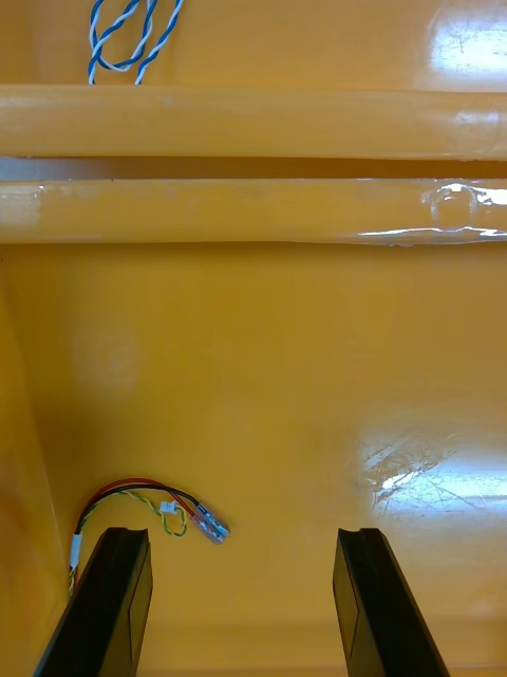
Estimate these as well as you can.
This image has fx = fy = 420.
Seen from the camera, point (95,387) lies at a depth of 7.6 inches.
From the camera's viewpoint, the farther of point (439,53) and point (161,477) is point (161,477).
Point (152,656) sits 10.0 inches from the camera.
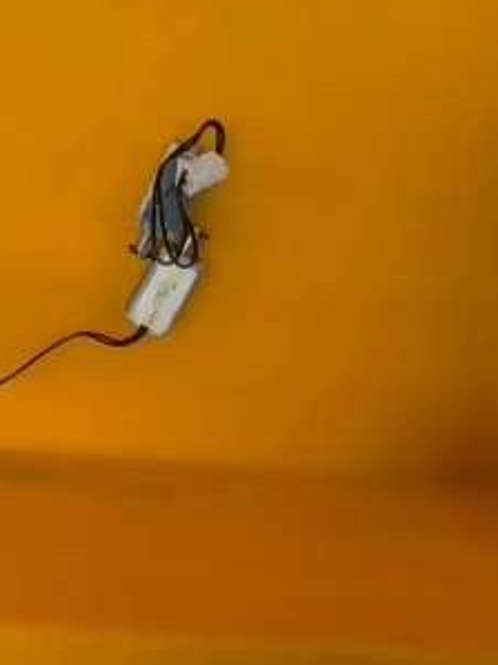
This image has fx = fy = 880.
Seen from the camera, point (316,372) lies at a depth of 9.2 inches.
Point (496,643) sits 7.5 inches from the camera.
